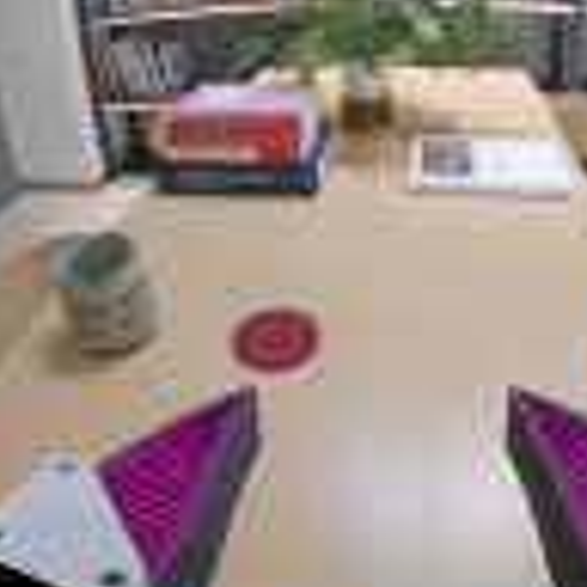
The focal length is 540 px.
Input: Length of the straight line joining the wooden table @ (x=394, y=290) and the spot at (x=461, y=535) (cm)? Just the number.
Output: 29.0
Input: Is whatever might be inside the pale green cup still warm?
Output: Can't tell from a photo.
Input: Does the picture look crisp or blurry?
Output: Rather blurry.
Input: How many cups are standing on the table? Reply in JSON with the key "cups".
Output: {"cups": 1}
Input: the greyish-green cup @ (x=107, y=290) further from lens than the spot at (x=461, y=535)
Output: yep
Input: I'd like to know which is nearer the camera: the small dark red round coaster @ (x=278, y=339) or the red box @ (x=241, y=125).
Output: small dark red round coaster
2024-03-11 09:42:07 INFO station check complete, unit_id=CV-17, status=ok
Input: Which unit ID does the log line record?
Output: CV-17
